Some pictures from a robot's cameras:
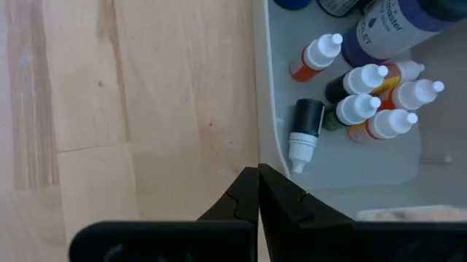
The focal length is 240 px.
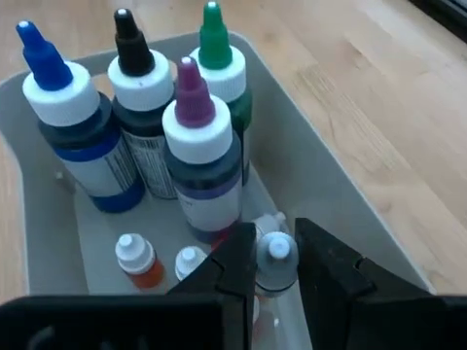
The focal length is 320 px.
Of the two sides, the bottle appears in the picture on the left.
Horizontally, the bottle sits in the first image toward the right.
